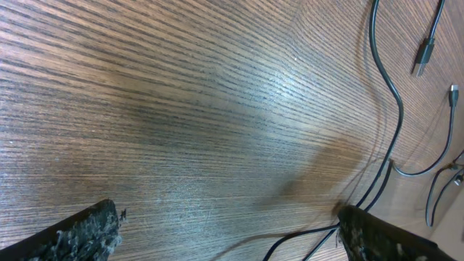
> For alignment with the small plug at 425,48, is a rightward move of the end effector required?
yes
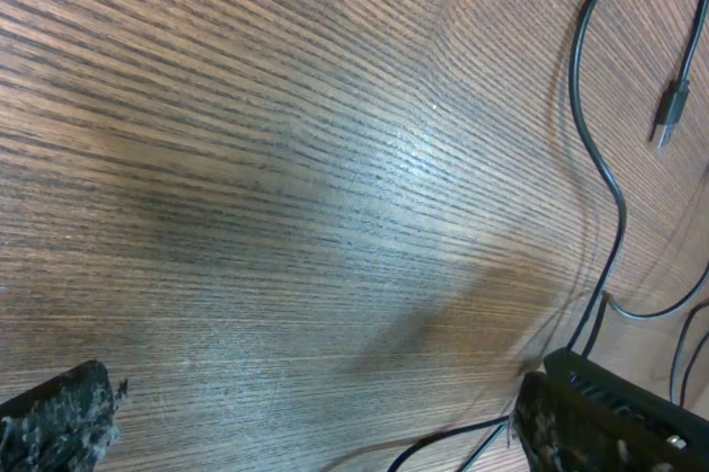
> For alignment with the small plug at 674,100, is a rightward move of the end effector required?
yes
